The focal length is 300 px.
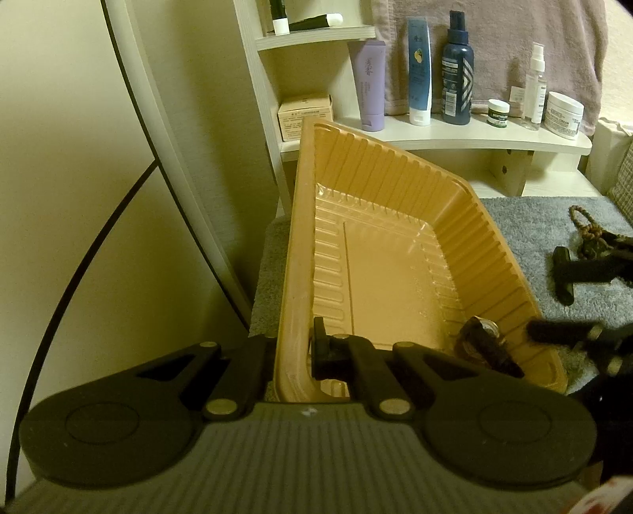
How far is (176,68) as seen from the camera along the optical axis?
0.302 m

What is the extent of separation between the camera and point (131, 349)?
10.65 inches

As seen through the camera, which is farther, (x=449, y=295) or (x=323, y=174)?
(x=323, y=174)

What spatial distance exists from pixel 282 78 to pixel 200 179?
0.197 m

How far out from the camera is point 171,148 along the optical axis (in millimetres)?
350

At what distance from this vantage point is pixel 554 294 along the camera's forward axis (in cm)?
23.0

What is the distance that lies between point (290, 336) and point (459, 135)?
12.20 inches

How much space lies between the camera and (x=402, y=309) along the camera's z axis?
224 millimetres

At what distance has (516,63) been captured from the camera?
0.881 feet

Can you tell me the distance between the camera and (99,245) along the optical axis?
242 mm

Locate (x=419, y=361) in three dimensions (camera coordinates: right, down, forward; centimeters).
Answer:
(3.2, 3.2, 7.9)

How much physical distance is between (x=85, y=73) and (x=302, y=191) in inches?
10.60

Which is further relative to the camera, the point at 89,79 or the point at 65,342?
the point at 89,79

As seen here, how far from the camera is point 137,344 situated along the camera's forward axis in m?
0.282

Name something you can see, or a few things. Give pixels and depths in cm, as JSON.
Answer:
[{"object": "grey mat", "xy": [554, 221], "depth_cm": 30.1}, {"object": "tilted orange ribbed plastic tray", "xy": [301, 244], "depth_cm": 14.5}]

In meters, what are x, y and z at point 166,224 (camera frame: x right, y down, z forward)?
(-0.194, -0.040, 0.369)

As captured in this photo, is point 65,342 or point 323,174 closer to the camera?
point 65,342

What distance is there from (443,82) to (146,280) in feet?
1.416
